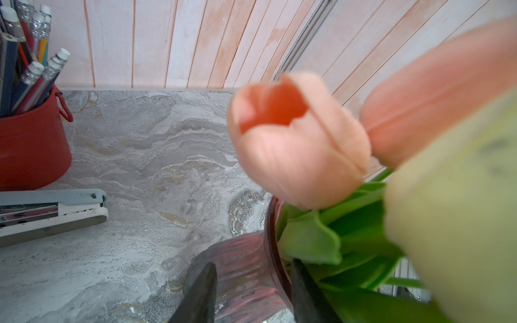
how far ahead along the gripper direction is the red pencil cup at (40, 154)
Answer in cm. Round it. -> Roughly 12 centimetres.
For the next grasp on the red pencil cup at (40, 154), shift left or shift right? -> Left.
